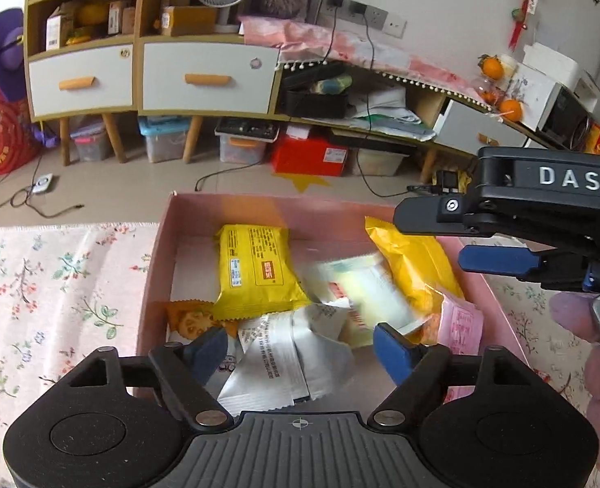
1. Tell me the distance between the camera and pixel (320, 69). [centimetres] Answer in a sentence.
I'd say 73 cm.
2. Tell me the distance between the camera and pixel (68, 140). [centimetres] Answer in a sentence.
I'd say 74 cm.
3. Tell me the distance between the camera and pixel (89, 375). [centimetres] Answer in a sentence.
I'd say 7 cm.
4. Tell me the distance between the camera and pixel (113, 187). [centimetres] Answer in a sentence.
I'd say 76 cm.
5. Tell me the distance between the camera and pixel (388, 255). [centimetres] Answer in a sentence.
I'd say 24 cm.
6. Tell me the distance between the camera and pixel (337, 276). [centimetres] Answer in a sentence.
I'd say 23 cm.
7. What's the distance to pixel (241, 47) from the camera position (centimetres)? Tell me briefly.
Around 66 cm.
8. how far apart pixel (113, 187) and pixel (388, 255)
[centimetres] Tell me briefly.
roughly 83 cm
